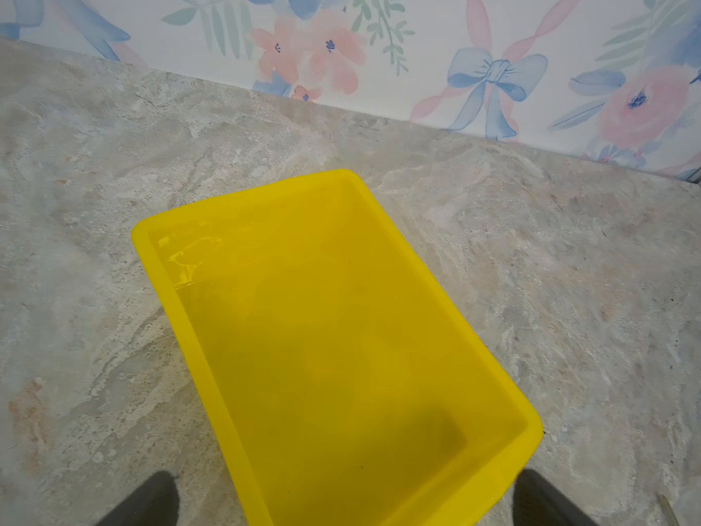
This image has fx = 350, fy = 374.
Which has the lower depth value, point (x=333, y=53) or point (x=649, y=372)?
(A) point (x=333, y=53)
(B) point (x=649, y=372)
B
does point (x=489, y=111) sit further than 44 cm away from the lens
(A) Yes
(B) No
A
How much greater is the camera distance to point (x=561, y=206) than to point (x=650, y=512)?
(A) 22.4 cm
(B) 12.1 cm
A
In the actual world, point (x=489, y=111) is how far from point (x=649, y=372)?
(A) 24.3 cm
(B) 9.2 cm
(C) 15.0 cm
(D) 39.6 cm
D
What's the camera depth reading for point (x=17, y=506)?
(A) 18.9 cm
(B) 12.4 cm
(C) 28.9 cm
A
